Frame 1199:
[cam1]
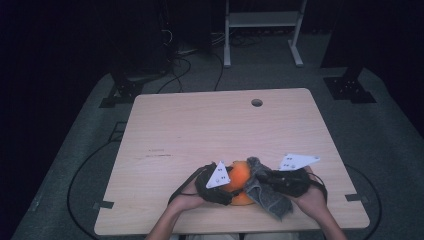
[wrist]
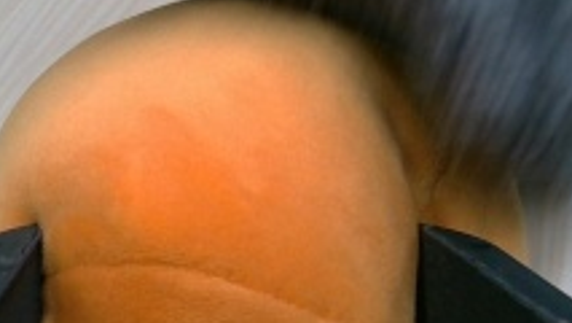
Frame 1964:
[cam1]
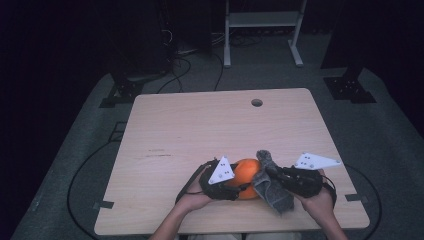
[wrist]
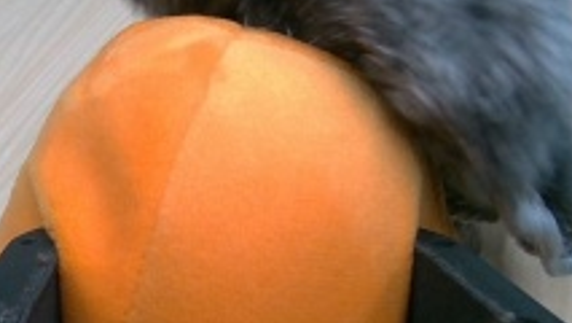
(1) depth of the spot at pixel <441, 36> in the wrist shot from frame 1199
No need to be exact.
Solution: 117mm.
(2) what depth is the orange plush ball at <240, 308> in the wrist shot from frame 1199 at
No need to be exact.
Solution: 78mm.
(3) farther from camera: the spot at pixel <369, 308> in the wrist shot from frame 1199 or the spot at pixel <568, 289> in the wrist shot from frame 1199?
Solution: The spot at pixel <568, 289> in the wrist shot from frame 1199.
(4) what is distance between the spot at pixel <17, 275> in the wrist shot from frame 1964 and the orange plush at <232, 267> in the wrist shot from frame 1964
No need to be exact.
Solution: 29mm.
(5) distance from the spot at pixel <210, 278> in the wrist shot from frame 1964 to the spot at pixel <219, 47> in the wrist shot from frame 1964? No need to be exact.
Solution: 35mm.
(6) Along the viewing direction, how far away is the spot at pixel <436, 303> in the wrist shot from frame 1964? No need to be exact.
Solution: 87mm.
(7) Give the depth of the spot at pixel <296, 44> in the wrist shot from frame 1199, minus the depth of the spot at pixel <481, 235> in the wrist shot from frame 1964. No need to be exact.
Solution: -145mm.
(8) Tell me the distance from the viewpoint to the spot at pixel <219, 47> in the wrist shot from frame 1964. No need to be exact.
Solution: 90mm.
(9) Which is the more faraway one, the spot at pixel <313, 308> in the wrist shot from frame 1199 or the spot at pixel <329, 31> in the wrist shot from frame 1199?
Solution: The spot at pixel <329, 31> in the wrist shot from frame 1199.
